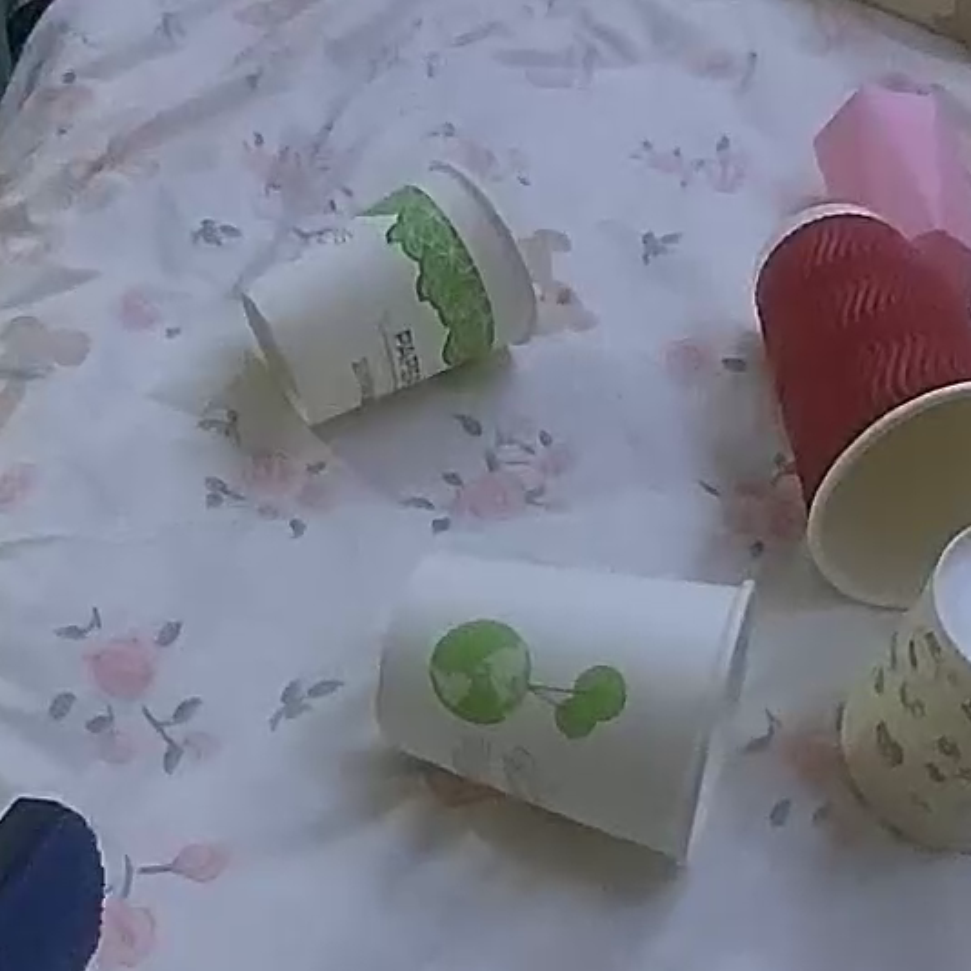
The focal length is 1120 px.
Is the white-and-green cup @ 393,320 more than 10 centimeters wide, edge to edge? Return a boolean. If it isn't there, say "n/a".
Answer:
false
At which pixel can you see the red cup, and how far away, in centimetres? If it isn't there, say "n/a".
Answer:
902,402, 29 centimeters
